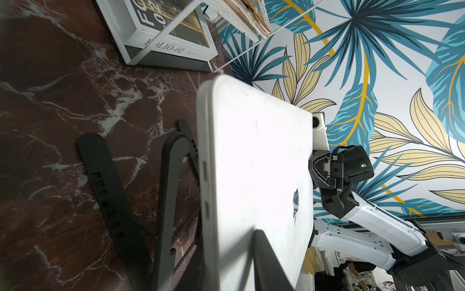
camera image wise should i go up or down to be aiming at the laptop
Up.

In this wrist-cam shot, is the laptop on the left or the right side of the fingers?
Right.

how far do I still have to push forward to be even with the laptop
In mm, please.
19 mm.

